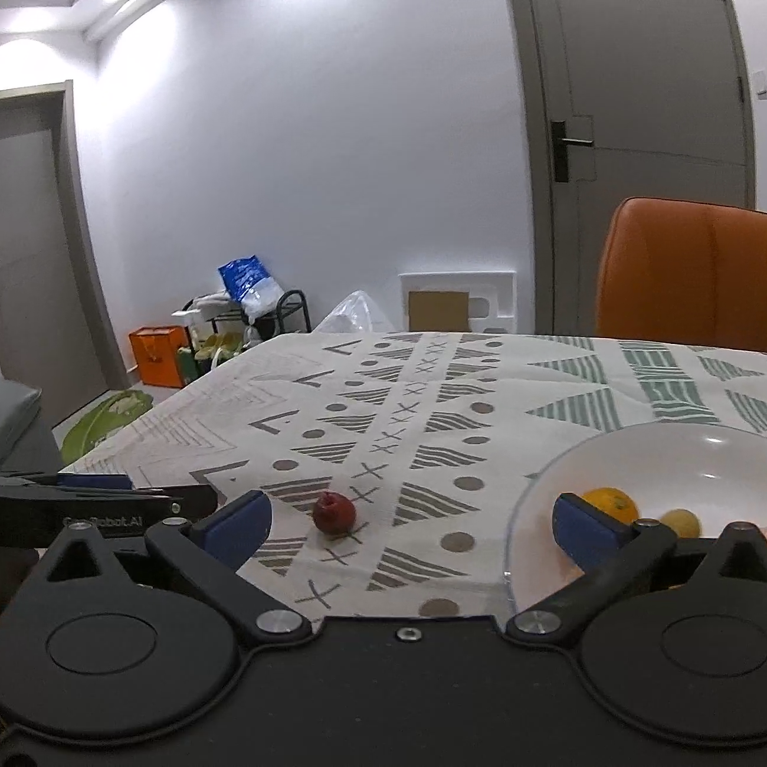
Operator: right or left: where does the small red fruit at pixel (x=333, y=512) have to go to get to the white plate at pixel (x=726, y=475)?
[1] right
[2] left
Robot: 1
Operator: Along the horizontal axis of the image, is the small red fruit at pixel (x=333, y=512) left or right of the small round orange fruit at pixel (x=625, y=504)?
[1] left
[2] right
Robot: 1
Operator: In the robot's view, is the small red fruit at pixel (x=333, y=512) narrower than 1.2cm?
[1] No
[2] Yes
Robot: 1
